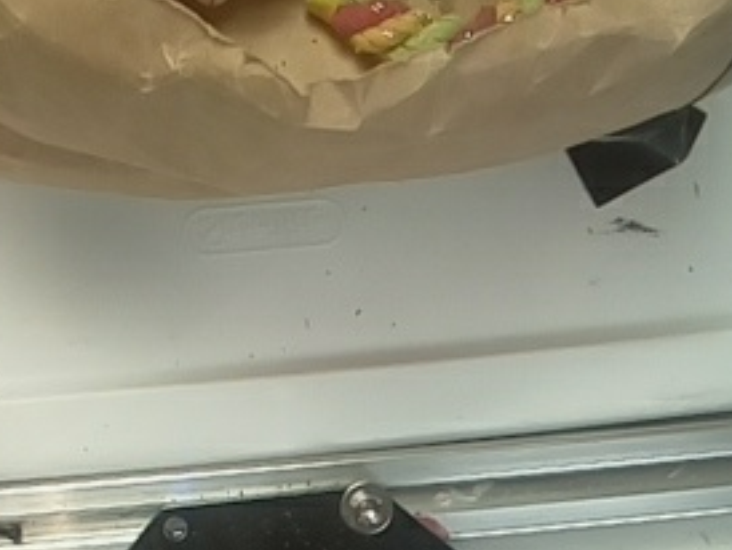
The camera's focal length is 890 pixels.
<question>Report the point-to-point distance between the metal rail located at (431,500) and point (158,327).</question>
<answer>10.6 cm.</answer>
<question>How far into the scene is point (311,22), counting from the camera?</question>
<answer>29.7 cm.</answer>
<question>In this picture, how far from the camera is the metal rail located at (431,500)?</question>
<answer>29.2 cm.</answer>
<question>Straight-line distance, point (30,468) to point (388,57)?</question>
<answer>17.5 cm.</answer>
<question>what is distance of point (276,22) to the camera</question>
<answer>29.5 cm.</answer>
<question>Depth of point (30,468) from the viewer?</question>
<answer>27.4 cm.</answer>
